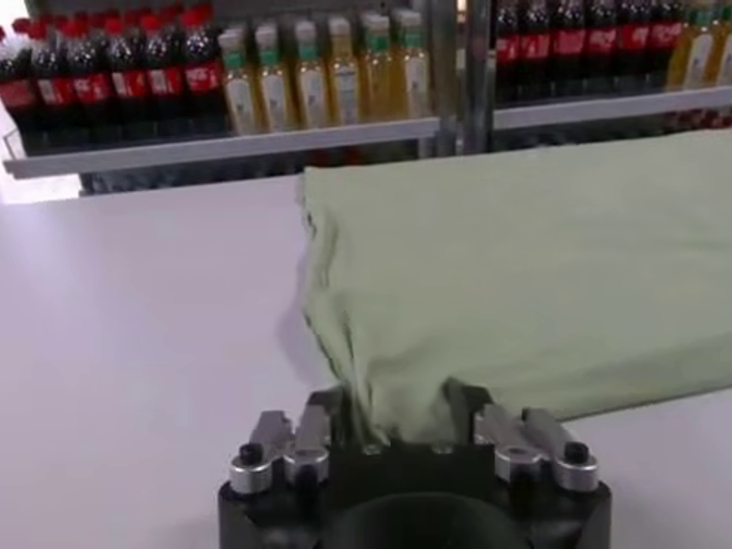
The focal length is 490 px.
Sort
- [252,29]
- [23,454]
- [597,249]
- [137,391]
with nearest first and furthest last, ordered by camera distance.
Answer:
[23,454] → [137,391] → [597,249] → [252,29]

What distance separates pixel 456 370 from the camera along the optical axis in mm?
260

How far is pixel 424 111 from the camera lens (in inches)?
40.86

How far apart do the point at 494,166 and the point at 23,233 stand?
17.96 inches

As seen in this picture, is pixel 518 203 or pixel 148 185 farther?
pixel 148 185

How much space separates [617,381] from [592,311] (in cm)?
5.9

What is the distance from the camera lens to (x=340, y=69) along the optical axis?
38.84 inches

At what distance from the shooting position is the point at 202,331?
30.8 cm

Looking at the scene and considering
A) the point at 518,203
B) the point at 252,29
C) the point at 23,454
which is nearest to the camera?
the point at 23,454

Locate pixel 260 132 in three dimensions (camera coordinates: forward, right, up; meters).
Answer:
(1.025, -0.222, 0.298)

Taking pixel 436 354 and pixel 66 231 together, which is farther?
pixel 66 231

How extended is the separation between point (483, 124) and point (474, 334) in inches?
29.73

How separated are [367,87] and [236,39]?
0.28m

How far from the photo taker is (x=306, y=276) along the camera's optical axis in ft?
1.14

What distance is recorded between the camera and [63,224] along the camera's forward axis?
18.19 inches

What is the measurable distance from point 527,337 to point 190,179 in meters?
1.14

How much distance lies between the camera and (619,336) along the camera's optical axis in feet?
0.90

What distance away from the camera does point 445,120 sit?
1.02 meters

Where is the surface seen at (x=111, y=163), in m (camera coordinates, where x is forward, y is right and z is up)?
(1.005, -0.525, 0.229)

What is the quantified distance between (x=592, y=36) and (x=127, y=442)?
1141 mm

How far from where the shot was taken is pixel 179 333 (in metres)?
0.31

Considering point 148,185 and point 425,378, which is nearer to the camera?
point 425,378

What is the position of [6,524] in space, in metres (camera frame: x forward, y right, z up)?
(0.203, -0.150, -0.104)
